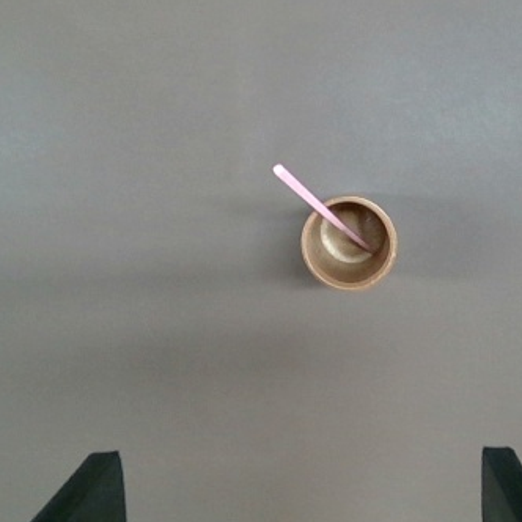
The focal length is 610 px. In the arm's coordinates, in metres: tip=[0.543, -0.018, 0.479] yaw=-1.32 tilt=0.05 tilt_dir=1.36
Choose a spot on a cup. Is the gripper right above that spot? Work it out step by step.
Cup: pixel (348, 268)
Where the gripper would land: (350, 254)
Error right in the image ~ -0.002 m
Error up in the image ~ -0.010 m
Image right, in the arm's axes = (cos(yaw), sin(yaw)) = (cos(-1.32), sin(-1.32)) = (0.248, -0.969)
Image up, in the arm's axes = (-sin(yaw), cos(yaw)) = (0.969, 0.248)
Move = error right * image right + error up * image up = -0.002 * (0.248, -0.969) + (-0.010) * (0.969, 0.248) = (-0.010, -0.001) m
Target = tip + move = (0.543, -0.018) + (-0.010, -0.001) = (0.533, -0.019) m
Length of the move = sqrt((-0.010)**2 + (-0.001)**2) = 0.010 m
Lined up (within 0.02 m)? 0.010 < 0.02, so yes
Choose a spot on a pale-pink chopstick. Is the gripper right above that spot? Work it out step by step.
Pale-pink chopstick: pixel (316, 205)
Where the gripper would land: (350, 254)
Error right in the image ~ -0.025 m
Error up in the image ~ 0.055 m
Image right, in the arm's axes = (cos(yaw), sin(yaw)) = (cos(-1.32), sin(-1.32)) = (0.248, -0.969)
Image up, in the arm's axes = (-sin(yaw), cos(yaw)) = (0.969, 0.248)
Move = error right * image right + error up * image up = -0.025 * (0.248, -0.969) + 0.055 * (0.969, 0.248) = (0.047, 0.038) m
Target = tip + move = (0.543, -0.018) + (0.047, 0.038) = (0.590, 0.020) m
Length of the move = sqrt(0.047**2 + 0.038**2) = 0.060 m
Lined up (within 0.02 m)? 0.060 >= 0.02, so no
